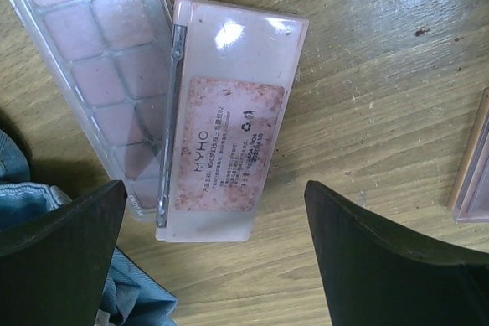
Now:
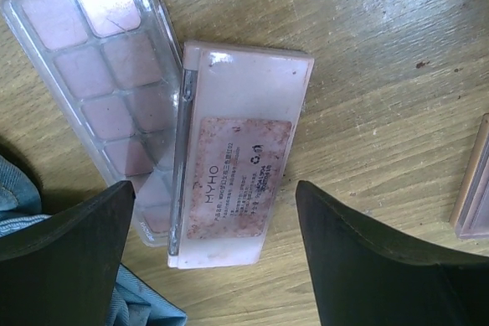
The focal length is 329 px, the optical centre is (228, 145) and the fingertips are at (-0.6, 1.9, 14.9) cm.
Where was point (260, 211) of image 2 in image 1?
[251, 184]
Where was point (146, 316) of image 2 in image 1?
[135, 297]
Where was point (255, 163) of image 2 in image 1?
[246, 130]
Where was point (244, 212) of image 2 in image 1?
[235, 183]
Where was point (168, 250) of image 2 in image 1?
[156, 223]
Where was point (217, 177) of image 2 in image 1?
[206, 143]
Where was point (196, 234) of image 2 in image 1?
[184, 205]
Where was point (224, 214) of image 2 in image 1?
[214, 185]
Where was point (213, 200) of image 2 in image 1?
[203, 169]
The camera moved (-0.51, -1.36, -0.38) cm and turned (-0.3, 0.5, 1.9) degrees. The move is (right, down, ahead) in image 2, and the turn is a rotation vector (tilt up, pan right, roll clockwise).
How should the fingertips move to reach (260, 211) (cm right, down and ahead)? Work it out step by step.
Match in image 1: (251, 184)
Lens distortion: small
Without the rotation = (251, 184) rotated by (0.3, -0.5, -1.9) degrees = (249, 181)
Parallax in y = 181 − 211 = -30 px
Pixels from centre = 181 − 145 = 36 px
Depth = (focal length × move down − pixels from centre × move ahead) ÷ parallax = (329 × (-1.36) − 36 × (-0.38)) ÷ (-30) = (-447.44 − (-13.68)) ÷ (-30) = -433.76 ÷ (-30) = 14.5 cm
Right of the camera = (x − centre x) × depth ÷ focal length = (260 − 228) × 14.5 ÷ 329 = 1.4 cm
Down from the camera = (y − centre y) × depth ÷ focal length = (211 − 145) × 14.5 ÷ 329 = 2.9 cm
Offset = (right, down, depth) − fingertips = (1.4, 2.9, 14.5) − (-0.6, 1.9, 14.9) = (2.0, 1.0, -0.4) cm
Between the fingers? maybe
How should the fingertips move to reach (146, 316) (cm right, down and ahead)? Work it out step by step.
Match in image 1: (135, 297)
Lens distortion: small
Without the rotation = (135, 297) rotated by (0.3, -0.5, -1.9) degrees = (137, 298)
Parallax in y = 298 − 316 = -18 px
Pixels from centre = 298 − 145 = 153 px
Depth = (focal length × move down − pixels from centre × move ahead) ÷ parallax = (329 × (-1.36) − 153 × (-0.38)) ÷ (-18) = (-447.44 − (-58.14)) ÷ (-18) = -389.3 ÷ (-18) = 21.6 cm
Right of the camera = (x − centre x) × depth ÷ focal length = (146 − 228) × 21.6 ÷ 329 = -5.4 cm
Down from the camera = (y − centre y) × depth ÷ focal length = (316 − 145) × 21.6 ÷ 329 = 11.2 cm
Offset = (right, down, depth) − fingertips = (-5.4, 11.2, 21.6) − (-0.6, 1.9, 14.9) = (-4.8, 9.3, 6.7) cm
Between the fingers? no
